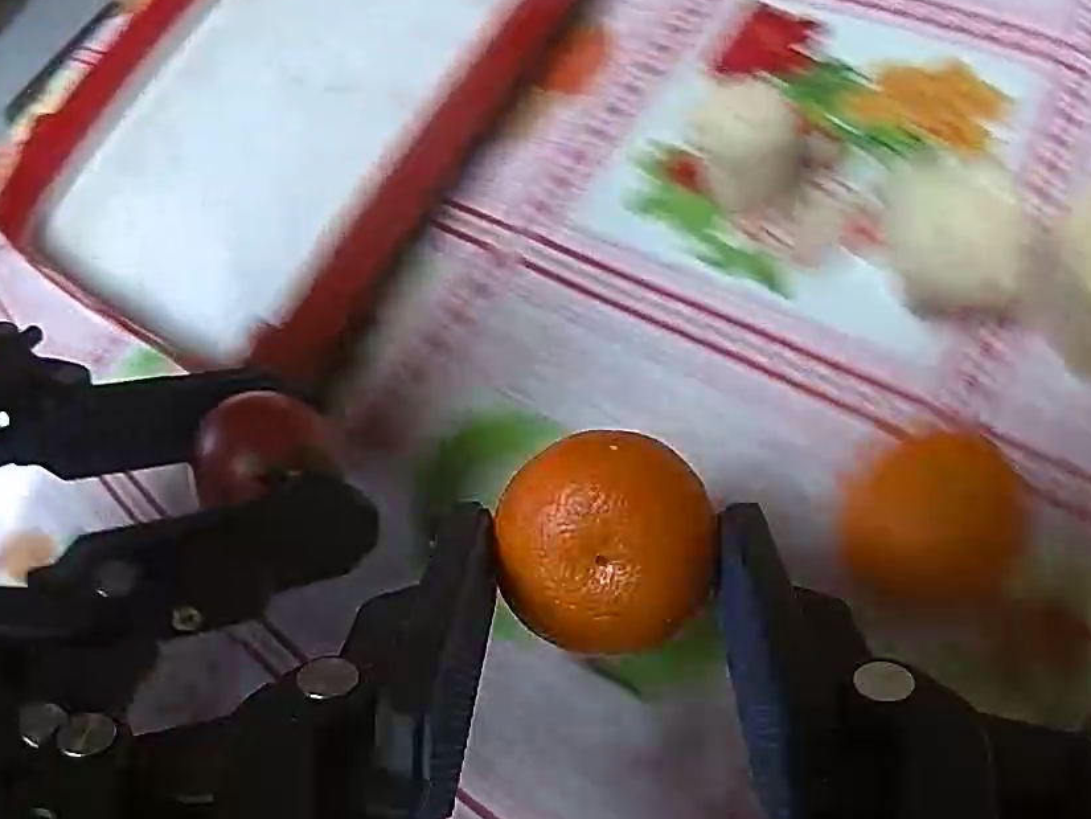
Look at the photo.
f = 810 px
Spin the picture a full turn in its own plane. Which side of the tomato at (257, 434) is the orange at (602, 523) on then, right or left?
right
In a mirrored copy of the camera image, which side of the orange at (602, 523) would the tomato at (257, 434) appear on: right or left?
right
